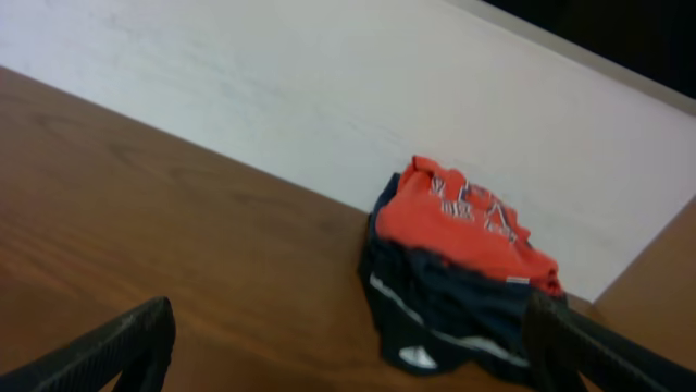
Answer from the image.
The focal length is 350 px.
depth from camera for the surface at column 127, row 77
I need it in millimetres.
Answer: 579 mm.
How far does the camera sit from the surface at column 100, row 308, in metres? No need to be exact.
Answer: 0.31 m.
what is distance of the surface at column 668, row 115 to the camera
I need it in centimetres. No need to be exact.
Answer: 52 cm.
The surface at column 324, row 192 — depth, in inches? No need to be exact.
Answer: 25 in.
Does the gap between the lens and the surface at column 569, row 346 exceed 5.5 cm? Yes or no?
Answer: Yes.
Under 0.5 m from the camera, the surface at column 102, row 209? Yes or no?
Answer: Yes.
